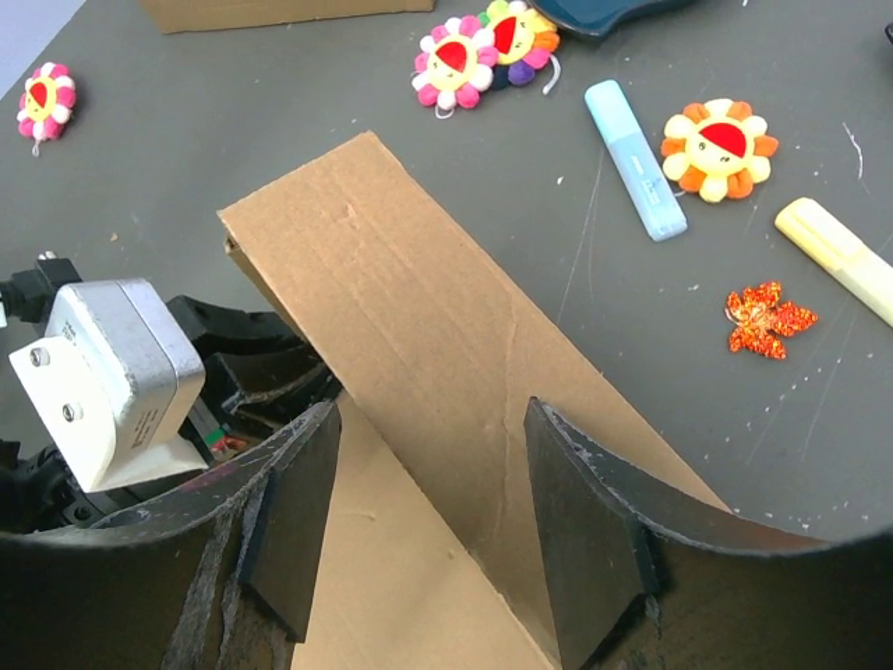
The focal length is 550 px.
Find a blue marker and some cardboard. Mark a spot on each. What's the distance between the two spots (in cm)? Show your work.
Blue marker: pixel (662, 215), depth ≈ 33.5 cm
Cardboard: pixel (441, 349), depth ≈ 15.9 cm
Gap across the image ≈ 15.6 cm
Depth gap = 33.5 − 15.9 = 17.6 cm
Distance = √(gap across the image² + depth gap²) = √(15.6² + 17.6²) = 23.5 cm
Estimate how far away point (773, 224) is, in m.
0.33
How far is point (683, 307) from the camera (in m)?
0.33
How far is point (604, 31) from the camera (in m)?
0.36
